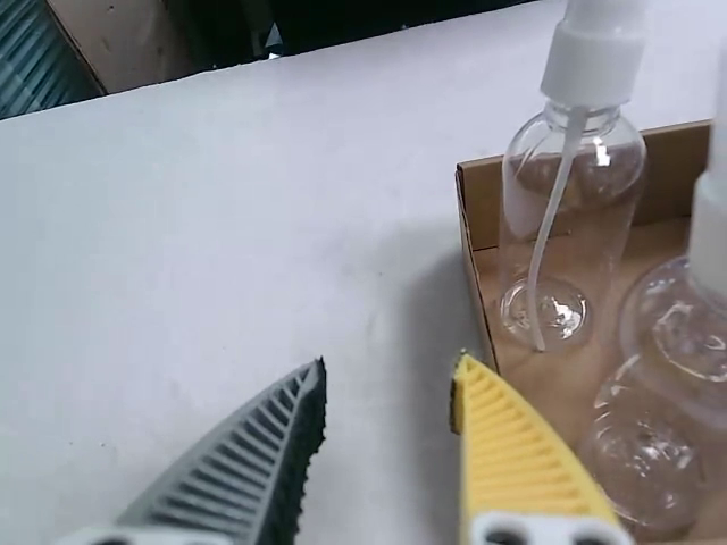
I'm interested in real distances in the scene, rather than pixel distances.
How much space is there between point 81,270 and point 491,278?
301mm

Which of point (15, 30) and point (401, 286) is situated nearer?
point (401, 286)

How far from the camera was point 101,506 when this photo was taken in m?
0.263

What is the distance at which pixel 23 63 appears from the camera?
115.5 centimetres

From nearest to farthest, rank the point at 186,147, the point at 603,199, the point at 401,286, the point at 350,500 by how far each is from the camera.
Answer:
the point at 603,199 < the point at 350,500 < the point at 401,286 < the point at 186,147

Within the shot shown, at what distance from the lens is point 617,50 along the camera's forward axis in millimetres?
147

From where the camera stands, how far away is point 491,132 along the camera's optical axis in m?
0.397

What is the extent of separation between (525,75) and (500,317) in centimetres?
24.9

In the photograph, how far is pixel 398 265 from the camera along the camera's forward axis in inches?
12.96

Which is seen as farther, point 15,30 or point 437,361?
point 15,30

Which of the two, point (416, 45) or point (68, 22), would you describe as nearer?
point (416, 45)

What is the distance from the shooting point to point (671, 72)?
1.300 ft

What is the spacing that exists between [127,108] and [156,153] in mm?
112

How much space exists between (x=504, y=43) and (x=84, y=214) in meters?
0.402

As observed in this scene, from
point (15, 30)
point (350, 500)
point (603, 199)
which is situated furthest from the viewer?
point (15, 30)

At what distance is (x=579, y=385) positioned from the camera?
0.259 metres

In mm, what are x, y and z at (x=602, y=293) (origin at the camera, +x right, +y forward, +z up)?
(112, 241, -9)

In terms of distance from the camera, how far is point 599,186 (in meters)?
0.184

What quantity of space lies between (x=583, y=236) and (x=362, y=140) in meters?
0.256

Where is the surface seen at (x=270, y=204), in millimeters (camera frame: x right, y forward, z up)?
(-71, 394, 54)

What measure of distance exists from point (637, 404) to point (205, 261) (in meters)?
0.281

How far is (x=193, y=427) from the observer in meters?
0.282

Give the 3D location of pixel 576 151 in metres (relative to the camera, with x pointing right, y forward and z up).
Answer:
(0.073, 0.177, 0.042)
